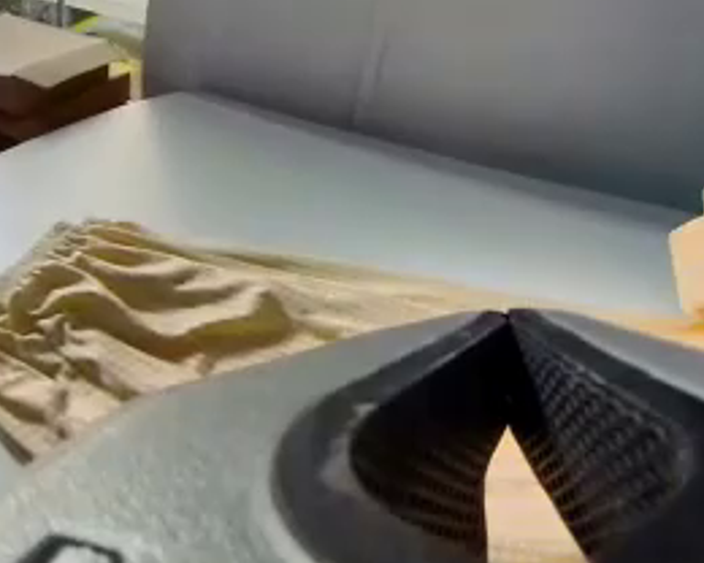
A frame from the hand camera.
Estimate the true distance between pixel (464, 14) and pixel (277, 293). approx. 46.2 centimeters
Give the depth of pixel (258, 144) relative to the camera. approx. 51.5 centimeters
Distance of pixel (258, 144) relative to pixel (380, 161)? approx. 15.6 centimeters
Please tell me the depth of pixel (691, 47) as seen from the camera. approx. 42.4 centimeters
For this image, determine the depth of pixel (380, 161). approx. 52.9 centimeters
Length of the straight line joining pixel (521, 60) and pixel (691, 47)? approx. 31.0 centimeters
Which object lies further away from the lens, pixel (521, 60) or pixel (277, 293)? pixel (521, 60)
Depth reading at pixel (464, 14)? approx. 48.3 centimeters
